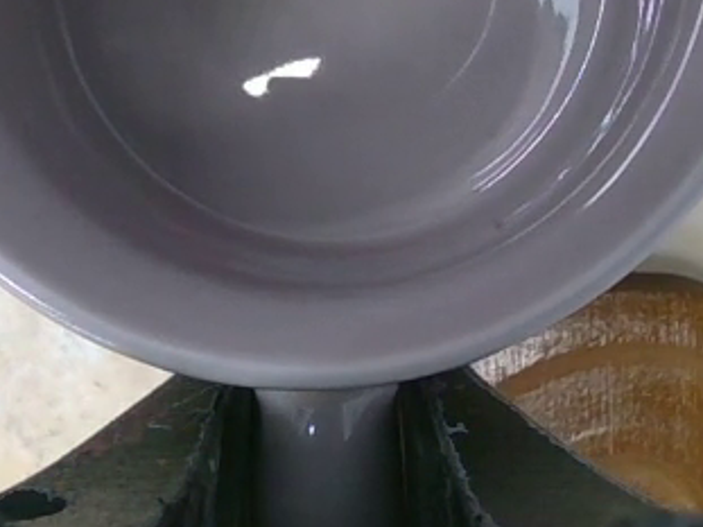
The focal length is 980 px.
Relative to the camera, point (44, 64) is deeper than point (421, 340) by 2.2 cm.
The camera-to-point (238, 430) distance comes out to 9.7 cm.
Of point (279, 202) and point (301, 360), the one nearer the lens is point (301, 360).
